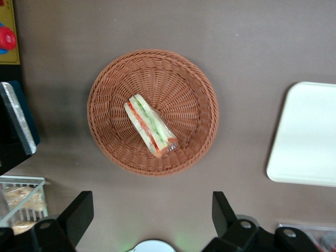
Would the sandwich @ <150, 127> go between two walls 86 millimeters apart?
Yes

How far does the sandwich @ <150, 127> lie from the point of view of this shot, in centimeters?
Approximately 41.9 centimeters

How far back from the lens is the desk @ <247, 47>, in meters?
Approximately 0.450 meters

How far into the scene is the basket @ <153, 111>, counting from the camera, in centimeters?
Approximately 44.3 centimeters

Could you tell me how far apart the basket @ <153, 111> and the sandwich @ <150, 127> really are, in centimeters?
Approximately 4.2 centimeters

